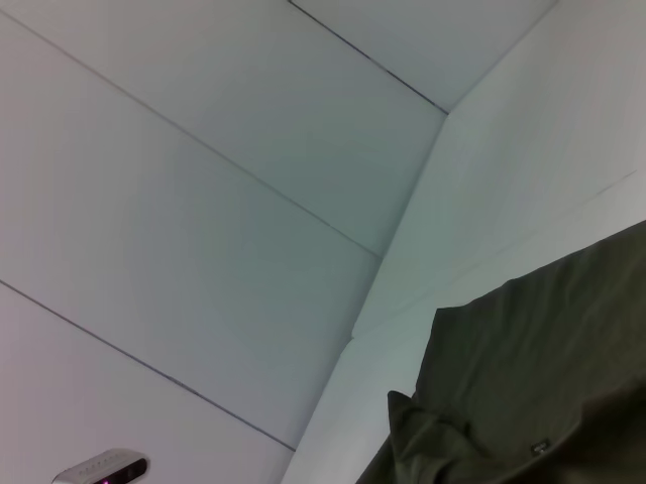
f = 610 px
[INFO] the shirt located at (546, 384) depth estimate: 0.46 meters.
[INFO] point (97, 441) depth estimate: 0.90 meters.
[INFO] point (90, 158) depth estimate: 1.04 meters.
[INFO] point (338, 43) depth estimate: 1.31 meters.
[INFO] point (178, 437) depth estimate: 0.94 meters.
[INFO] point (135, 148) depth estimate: 1.08 meters.
